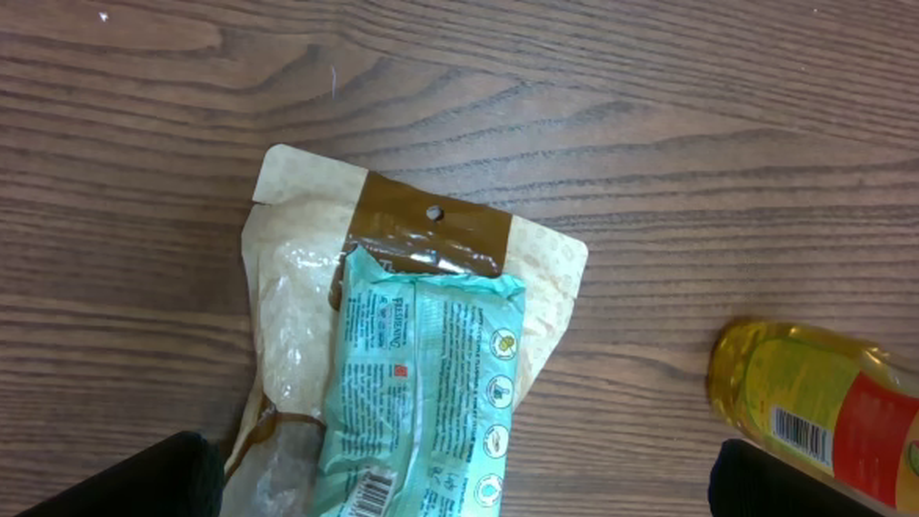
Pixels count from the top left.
> Give the vector from the gripper fingertips to the mint-green packet in mm, in the camera frame with x right, y up, z backward.
(-11, 14, -105)
> Output the position of the bottle minus the position of the fingertips, along camera axes x right, y up, z backward, in mm.
(151, -11, -120)
